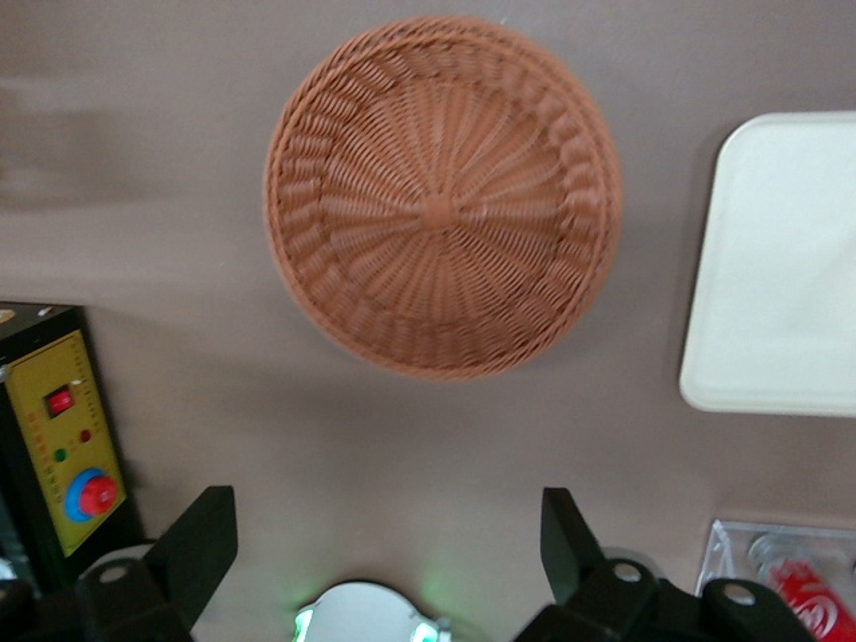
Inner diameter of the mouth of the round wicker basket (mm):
273
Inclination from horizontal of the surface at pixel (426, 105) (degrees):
3
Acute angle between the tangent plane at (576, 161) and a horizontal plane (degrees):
62
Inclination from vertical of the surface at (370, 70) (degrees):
27
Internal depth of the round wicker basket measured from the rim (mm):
48
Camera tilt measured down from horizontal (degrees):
67
